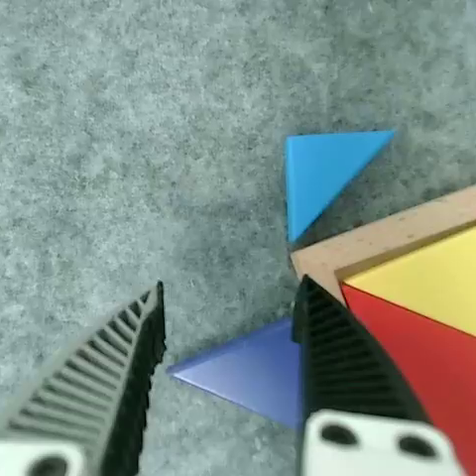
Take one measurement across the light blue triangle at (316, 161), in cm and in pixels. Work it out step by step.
True span ≈ 2.4 cm
Edge pixels: (290, 137), (343, 187)
Apparent span = sqrt((343 - 290)^2 + (187 - 137)^2) = 73 px
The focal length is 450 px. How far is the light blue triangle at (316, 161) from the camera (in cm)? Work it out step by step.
Depth = focal length * true span / apparent span = 450 * 2.4 / 73 = 14.8 cm
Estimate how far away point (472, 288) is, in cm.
13.9
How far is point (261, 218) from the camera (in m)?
0.158
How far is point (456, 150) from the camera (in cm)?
15.4
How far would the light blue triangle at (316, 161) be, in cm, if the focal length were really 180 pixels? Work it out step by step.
Depth = focal length * true span / apparent span = 180 * 2.4 / 73 = 5.9 cm
